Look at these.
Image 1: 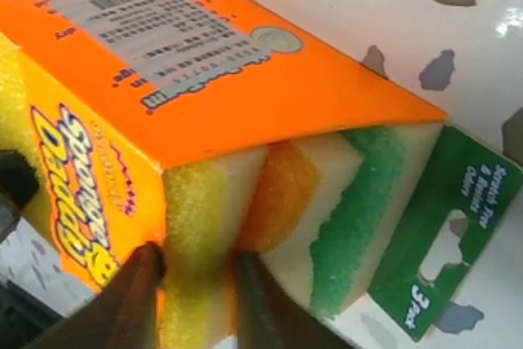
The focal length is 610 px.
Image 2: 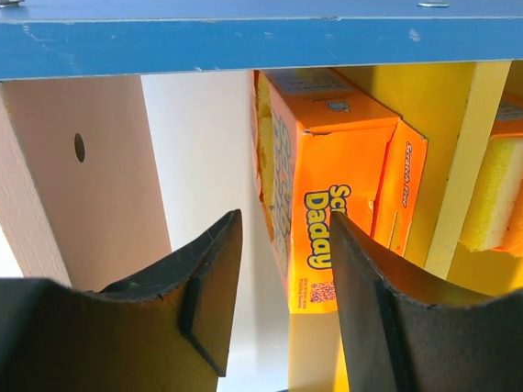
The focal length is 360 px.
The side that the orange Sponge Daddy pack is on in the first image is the left.
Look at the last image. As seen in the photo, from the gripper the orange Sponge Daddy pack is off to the right.
